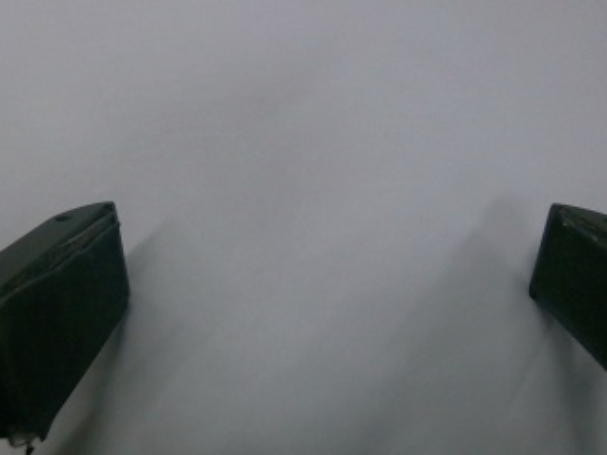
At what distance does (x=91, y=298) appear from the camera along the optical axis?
0.248ft

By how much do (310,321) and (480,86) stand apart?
92mm

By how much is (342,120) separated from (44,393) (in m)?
0.099

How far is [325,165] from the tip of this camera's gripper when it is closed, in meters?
0.016

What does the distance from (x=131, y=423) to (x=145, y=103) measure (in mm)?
88

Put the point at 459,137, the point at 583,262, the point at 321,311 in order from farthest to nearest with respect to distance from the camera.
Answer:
the point at 459,137, the point at 321,311, the point at 583,262

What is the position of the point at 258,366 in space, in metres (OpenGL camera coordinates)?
(-0.010, -0.032, -0.095)

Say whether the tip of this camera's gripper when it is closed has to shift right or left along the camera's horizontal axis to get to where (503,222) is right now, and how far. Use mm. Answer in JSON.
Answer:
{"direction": "right", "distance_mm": 50}

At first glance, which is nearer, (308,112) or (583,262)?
(583,262)

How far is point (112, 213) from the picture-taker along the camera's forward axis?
0.085 meters

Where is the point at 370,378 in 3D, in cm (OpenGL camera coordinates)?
(1.6, -3.5, -9.5)

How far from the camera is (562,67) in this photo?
0.443 feet

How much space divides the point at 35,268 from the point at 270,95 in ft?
0.279

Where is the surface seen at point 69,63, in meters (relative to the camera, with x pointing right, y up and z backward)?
(-0.074, 0.052, -0.130)

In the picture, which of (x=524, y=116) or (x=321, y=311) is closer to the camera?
(x=321, y=311)

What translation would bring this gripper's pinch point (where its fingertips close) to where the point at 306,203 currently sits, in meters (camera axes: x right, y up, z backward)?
(-0.003, 0.002, -0.005)

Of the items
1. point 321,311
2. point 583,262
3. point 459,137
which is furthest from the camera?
point 459,137

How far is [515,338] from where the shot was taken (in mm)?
100

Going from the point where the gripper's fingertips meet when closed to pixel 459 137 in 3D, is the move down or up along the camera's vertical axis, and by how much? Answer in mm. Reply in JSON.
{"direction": "up", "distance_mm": 22}

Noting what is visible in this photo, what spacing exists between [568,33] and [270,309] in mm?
138

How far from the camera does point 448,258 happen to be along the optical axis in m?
0.108

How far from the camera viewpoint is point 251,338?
0.321 feet

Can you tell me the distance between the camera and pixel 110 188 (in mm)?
112

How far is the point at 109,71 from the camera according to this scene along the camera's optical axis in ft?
0.423

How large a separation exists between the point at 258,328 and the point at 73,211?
0.048 metres

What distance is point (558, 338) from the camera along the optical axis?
0.099 meters

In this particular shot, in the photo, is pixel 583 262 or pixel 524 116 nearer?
pixel 583 262
